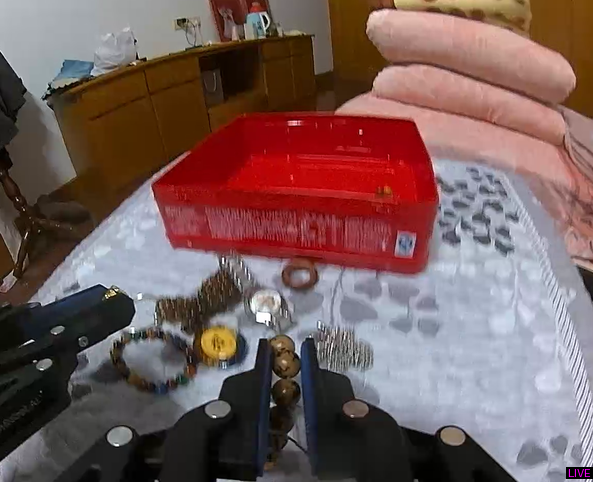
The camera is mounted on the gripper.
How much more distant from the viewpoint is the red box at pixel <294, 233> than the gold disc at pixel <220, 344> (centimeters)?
5.2 centimeters
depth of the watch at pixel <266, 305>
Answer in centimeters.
22.6 centimeters
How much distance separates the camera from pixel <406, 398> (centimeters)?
16.5 centimeters
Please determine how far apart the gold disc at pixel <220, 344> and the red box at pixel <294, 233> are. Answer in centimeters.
10.3 centimeters
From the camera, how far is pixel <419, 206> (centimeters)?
20.9 centimeters
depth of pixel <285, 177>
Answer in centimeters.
40.2 centimeters
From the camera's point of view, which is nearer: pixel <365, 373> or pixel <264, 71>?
Pixel <365, 373>
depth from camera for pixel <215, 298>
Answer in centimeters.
22.9 centimeters
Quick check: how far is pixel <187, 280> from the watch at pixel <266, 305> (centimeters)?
8.2 centimeters
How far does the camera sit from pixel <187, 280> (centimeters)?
26.1 centimeters
